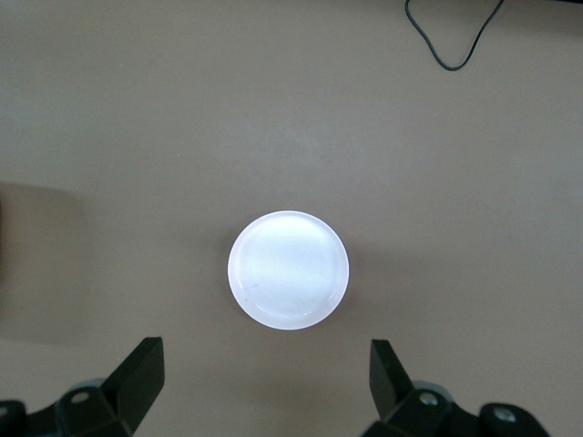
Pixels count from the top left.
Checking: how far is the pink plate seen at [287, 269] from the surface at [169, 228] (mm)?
198 mm
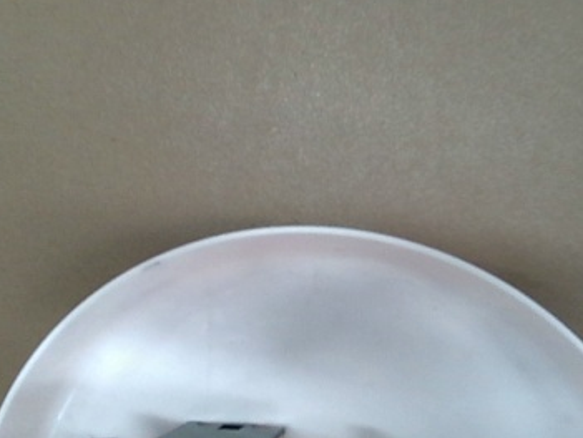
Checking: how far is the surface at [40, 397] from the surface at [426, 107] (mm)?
130 mm
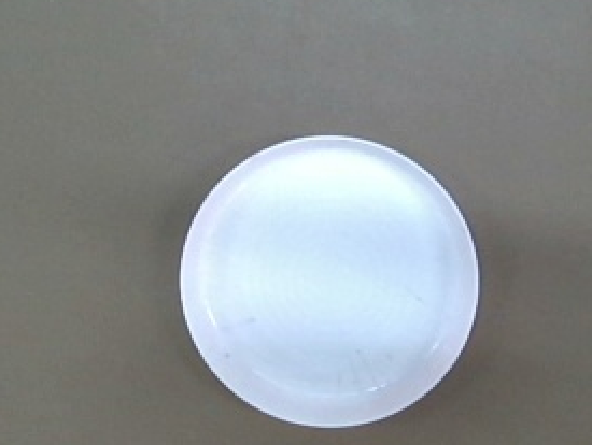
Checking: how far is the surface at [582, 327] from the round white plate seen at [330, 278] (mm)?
165 mm
